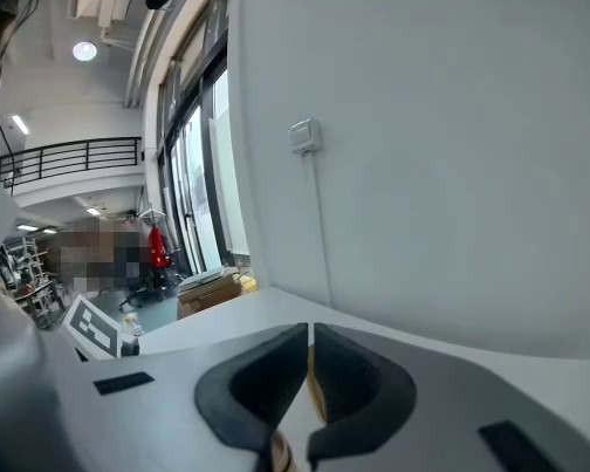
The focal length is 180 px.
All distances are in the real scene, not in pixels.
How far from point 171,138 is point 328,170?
2882mm

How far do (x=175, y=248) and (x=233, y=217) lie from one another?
1.900 meters

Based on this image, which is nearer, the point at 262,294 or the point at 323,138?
the point at 323,138

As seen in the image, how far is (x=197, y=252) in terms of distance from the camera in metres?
2.104

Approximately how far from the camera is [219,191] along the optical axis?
4.939 ft

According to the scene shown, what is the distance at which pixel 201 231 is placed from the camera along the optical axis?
1.938 m

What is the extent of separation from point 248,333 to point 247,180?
1.721 ft

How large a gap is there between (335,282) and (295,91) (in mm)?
608

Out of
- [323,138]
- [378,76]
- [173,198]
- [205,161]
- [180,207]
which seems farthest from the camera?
[173,198]

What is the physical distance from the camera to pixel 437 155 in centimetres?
27.1

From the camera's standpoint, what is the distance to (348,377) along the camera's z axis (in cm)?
7.2

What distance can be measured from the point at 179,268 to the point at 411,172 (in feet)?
10.777

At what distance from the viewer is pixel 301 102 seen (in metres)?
0.460

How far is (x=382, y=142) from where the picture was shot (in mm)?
343

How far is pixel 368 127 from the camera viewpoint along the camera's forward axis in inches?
14.01

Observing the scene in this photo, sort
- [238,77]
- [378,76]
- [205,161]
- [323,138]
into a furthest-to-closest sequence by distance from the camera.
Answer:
[205,161], [238,77], [323,138], [378,76]

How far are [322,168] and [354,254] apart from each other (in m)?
0.254

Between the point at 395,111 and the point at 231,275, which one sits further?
the point at 231,275

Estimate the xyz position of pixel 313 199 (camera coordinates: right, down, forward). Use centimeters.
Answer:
(5.2, -10.6, 50.4)

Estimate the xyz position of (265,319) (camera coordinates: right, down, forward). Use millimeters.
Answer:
(-91, 244, 494)

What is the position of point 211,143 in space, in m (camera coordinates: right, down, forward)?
(-0.770, -0.828, 1.436)

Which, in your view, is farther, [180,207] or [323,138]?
[180,207]

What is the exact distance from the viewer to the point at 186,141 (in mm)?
1856
